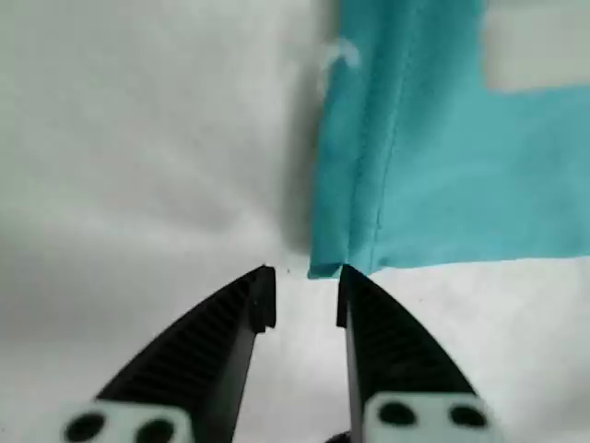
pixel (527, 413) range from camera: 235 mm.
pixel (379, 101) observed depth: 108 mm.
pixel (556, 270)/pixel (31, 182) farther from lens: Pixel (556, 270).
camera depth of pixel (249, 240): 132 mm.
